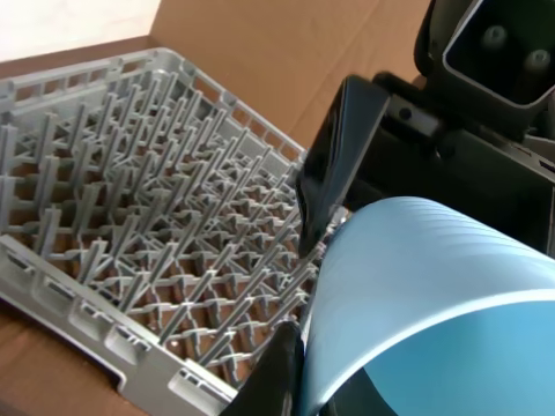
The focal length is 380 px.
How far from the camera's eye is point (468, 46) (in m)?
0.136

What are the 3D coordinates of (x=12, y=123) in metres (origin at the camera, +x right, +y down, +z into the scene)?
(-0.325, -0.105, 0.488)

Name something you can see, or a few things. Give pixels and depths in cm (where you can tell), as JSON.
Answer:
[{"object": "dishwasher rack", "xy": [76, 312], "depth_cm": 35.1}, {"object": "light-blue cup", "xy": [458, 279]}]

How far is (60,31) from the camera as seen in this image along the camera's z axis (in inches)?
26.63

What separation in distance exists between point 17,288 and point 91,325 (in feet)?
0.236

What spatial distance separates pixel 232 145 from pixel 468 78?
1.996 feet

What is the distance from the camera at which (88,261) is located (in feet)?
1.397

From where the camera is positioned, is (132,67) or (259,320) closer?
(259,320)

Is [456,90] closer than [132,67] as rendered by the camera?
Yes

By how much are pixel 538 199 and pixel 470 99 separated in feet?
0.171

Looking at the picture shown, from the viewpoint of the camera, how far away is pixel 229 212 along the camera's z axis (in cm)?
62.4

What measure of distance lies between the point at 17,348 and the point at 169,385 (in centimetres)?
14.7

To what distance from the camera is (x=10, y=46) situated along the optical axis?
608mm

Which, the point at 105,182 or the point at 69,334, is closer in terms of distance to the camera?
the point at 69,334

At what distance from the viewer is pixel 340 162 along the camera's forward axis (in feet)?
0.431

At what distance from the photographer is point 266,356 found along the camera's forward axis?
0.244 feet

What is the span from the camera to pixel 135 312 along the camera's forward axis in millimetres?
439

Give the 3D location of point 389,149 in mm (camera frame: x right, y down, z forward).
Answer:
(51, -27, 169)
